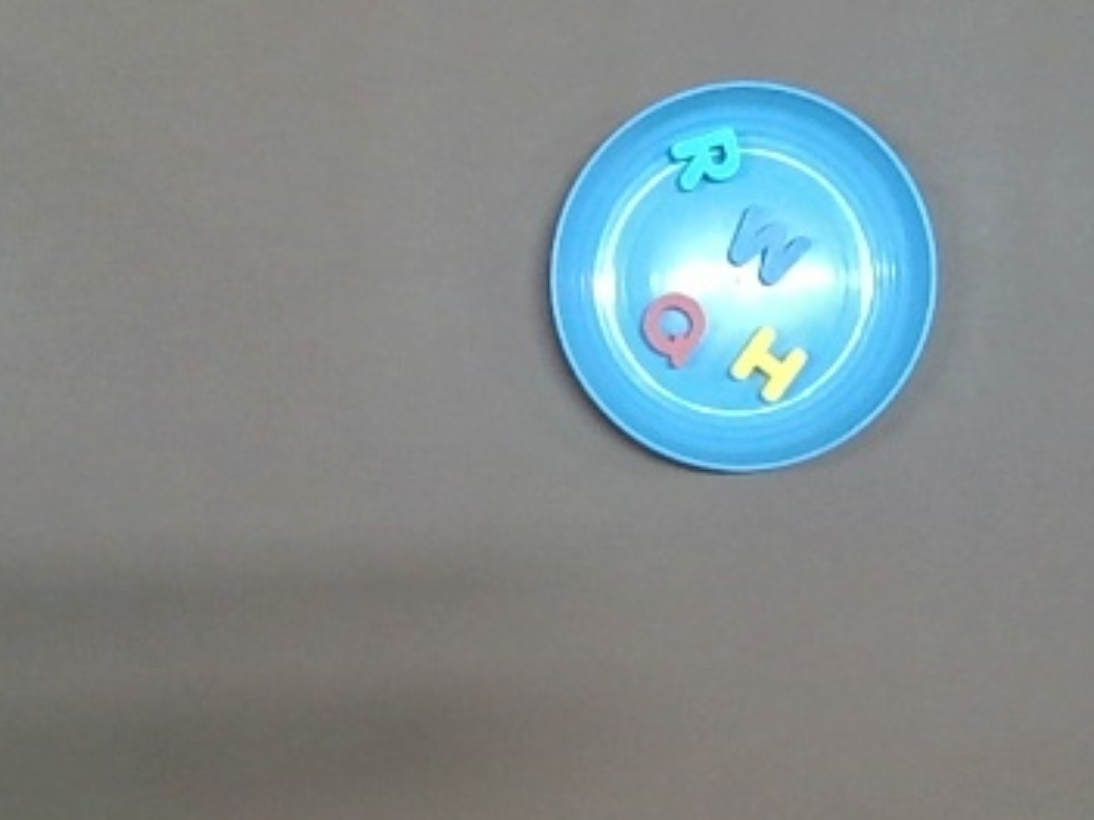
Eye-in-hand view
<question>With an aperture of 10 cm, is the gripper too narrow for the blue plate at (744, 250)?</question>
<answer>Yep</answer>
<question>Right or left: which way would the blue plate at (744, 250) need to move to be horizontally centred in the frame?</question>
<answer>left</answer>
